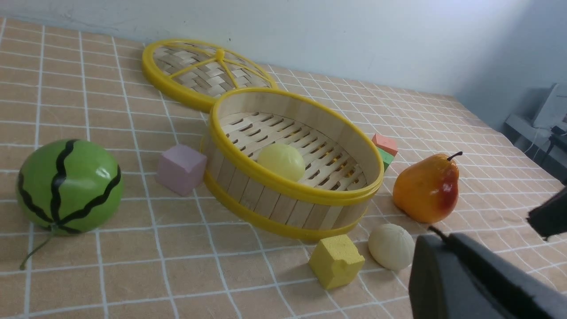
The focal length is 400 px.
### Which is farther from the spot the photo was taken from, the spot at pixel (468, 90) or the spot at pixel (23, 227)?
the spot at pixel (468, 90)

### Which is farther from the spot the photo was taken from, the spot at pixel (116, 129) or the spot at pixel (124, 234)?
the spot at pixel (116, 129)

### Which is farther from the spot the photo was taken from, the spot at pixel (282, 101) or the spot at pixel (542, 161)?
the spot at pixel (542, 161)

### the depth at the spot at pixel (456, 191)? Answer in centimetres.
approximately 51.1 cm

